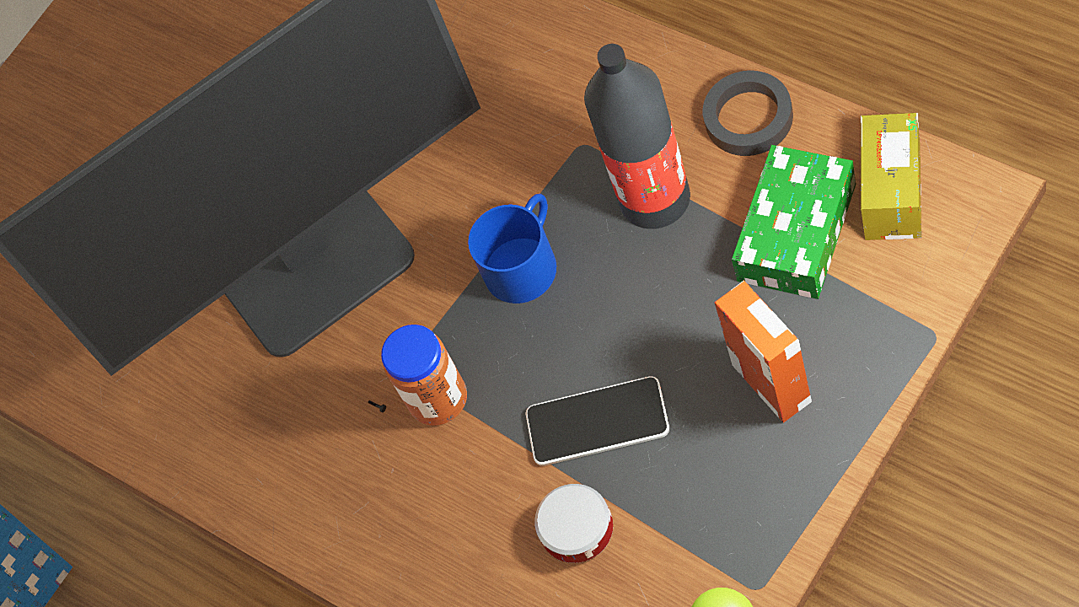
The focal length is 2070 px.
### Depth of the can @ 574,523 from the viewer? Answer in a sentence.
The depth is 2.31 meters.

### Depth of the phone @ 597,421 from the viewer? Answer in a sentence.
The depth is 2.39 meters.

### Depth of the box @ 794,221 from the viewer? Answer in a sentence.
The depth is 2.40 meters.

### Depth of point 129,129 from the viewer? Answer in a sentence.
The depth is 2.73 meters.

